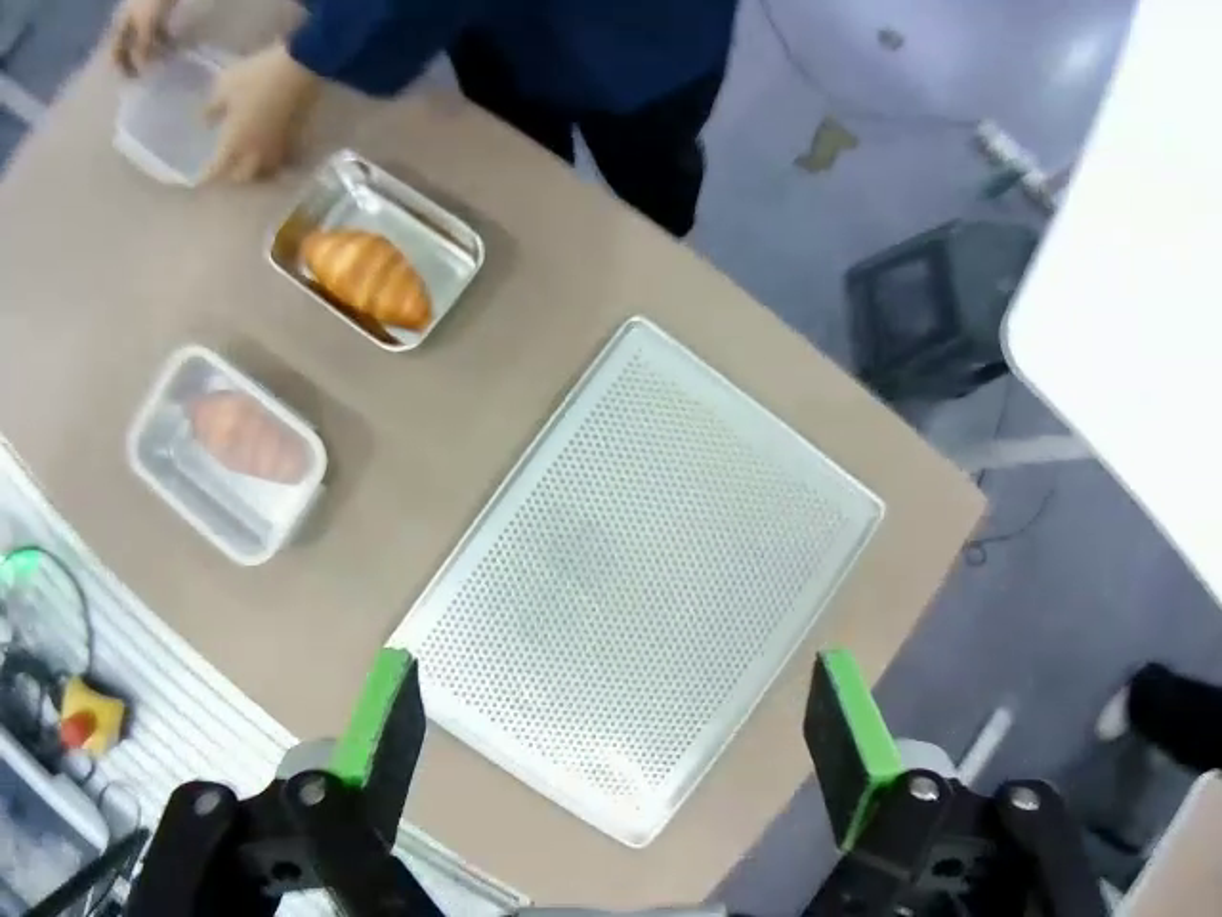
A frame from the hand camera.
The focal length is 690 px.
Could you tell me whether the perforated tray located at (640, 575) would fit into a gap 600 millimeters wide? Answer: Yes.
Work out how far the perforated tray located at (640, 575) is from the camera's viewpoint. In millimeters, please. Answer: ~616 millimeters.
